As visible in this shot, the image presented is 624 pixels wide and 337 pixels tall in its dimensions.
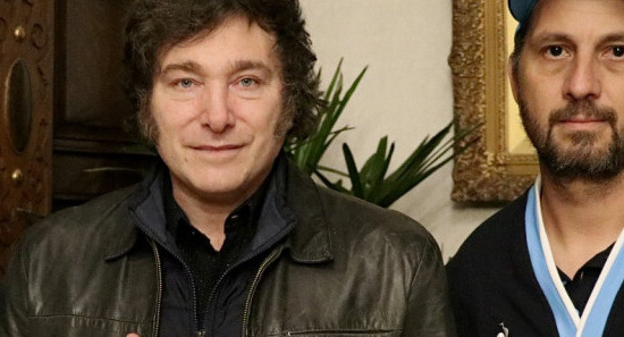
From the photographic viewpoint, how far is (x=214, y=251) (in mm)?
1921

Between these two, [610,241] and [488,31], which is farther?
[488,31]

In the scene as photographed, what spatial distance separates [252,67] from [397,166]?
198cm

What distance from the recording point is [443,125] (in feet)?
12.5

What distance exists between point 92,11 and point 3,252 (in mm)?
816

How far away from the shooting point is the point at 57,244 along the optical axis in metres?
1.95

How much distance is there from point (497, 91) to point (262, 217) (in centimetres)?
192

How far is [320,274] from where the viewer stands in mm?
1873

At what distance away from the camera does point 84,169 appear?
342 centimetres

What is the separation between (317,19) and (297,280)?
2192 millimetres

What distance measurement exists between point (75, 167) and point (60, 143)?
104mm

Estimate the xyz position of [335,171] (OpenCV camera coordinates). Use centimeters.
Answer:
(6, 1, 340)

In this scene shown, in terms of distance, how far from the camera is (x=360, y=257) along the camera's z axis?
74.7 inches

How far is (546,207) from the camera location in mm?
2058

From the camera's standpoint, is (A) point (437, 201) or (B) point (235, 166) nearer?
(B) point (235, 166)

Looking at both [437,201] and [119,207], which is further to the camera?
[437,201]

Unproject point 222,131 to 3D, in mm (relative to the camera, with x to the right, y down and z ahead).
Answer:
(-137, -57, 1851)

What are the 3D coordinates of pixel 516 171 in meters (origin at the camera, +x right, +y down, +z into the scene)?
(0.61, 0.01, 3.65)

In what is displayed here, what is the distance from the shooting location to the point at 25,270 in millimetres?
1935

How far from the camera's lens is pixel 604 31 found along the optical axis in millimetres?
1966

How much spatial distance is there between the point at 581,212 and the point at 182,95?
0.67 meters
